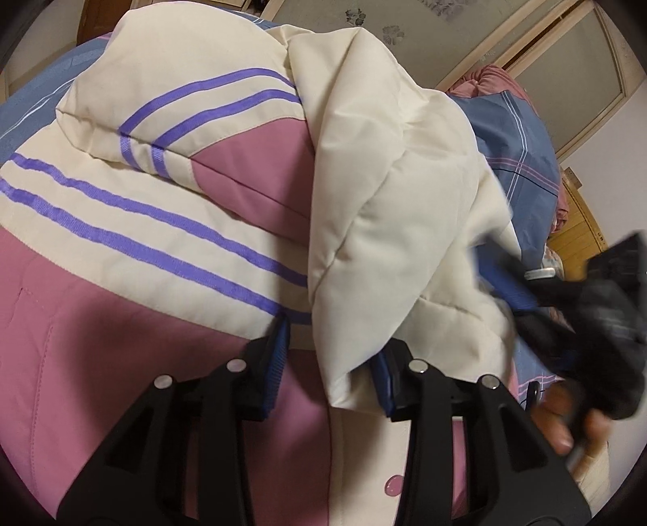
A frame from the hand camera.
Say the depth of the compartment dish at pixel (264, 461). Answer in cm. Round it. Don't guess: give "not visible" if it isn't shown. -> not visible
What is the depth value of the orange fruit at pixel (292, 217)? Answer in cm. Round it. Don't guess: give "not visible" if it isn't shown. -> not visible
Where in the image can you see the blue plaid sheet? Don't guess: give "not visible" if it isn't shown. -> (514, 149)
